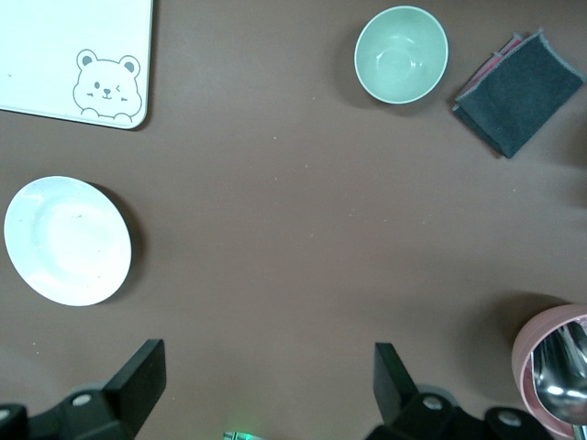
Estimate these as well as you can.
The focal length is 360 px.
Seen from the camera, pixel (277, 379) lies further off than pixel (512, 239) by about 93 mm.
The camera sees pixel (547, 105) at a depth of 490 mm.
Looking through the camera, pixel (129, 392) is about 117 mm away.
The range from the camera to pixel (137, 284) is 626 mm.
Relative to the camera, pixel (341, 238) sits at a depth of 571 mm.
